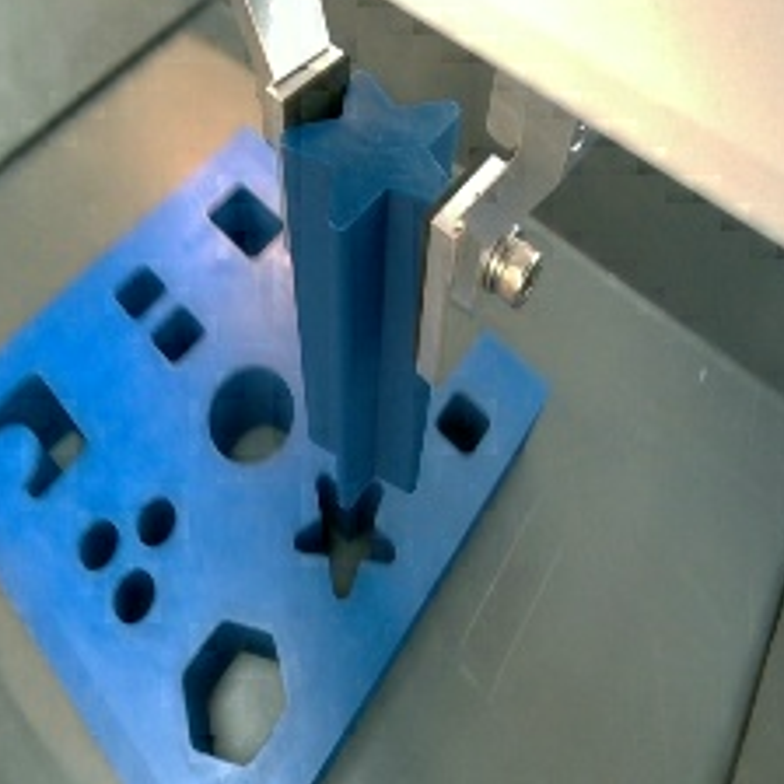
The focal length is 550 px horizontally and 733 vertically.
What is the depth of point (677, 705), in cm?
27.0
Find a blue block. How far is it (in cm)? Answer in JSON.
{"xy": [92, 463], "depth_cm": 26.4}
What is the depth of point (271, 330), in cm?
29.5
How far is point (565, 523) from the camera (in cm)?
30.6
